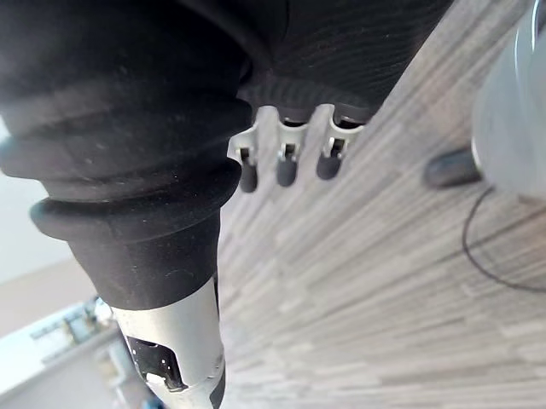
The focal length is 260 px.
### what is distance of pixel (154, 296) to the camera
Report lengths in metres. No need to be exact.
0.06

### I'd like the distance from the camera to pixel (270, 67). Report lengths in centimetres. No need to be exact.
6

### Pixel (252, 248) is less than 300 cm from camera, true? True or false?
True.

